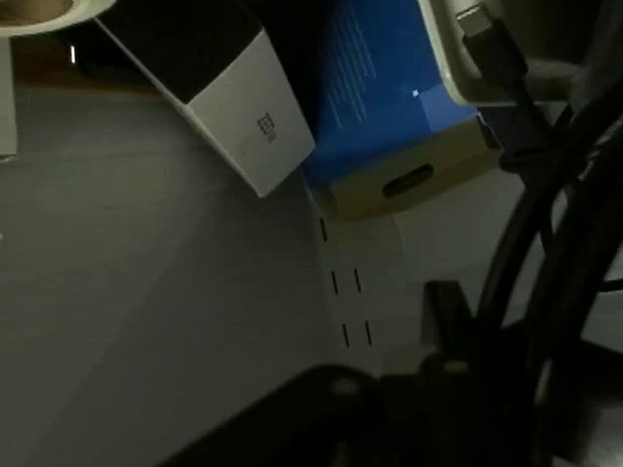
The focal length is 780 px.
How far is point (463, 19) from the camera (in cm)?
20.5
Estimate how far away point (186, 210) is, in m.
0.466
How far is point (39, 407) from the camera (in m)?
0.370
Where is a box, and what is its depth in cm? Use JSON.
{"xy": [181, 25], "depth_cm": 30.9}
